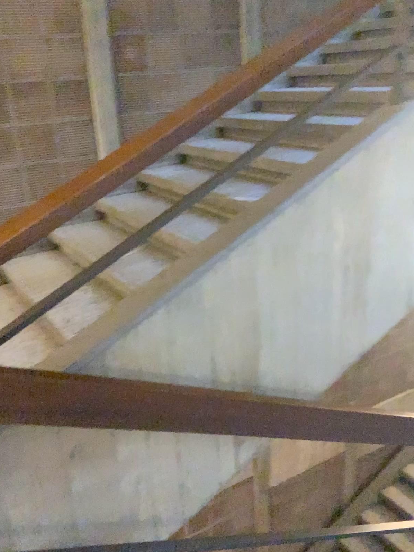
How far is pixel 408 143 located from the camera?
186 cm

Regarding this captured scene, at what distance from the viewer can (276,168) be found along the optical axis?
271 centimetres

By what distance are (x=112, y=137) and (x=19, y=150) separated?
0.65 metres

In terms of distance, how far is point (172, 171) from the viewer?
3666 mm

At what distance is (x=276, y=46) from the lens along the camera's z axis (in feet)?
5.13

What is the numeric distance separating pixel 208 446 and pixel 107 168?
987 millimetres

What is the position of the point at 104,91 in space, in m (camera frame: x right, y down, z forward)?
(-0.68, -1.24, 3.64)

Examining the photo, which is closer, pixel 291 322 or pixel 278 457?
pixel 291 322

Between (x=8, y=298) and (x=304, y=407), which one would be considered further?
(x=8, y=298)

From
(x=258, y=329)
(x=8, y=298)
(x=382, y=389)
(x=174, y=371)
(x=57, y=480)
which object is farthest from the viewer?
(x=8, y=298)

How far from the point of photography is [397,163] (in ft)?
6.18

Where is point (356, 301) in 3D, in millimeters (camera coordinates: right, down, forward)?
(552, 93, 2044)

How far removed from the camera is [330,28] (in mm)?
1598

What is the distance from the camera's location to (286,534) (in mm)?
1882

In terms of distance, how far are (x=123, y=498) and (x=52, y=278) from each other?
1.53m

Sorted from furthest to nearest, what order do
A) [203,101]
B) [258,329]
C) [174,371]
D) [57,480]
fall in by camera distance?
[258,329], [174,371], [57,480], [203,101]

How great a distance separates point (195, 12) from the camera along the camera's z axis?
3.82 m

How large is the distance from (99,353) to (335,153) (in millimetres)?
1032

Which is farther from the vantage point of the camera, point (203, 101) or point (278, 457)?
point (278, 457)

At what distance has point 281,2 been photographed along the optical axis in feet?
13.7

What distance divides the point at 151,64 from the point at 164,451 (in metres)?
2.87

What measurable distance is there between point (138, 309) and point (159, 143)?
1.59ft

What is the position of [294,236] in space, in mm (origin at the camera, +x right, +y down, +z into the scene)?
(283, -129, 1788)
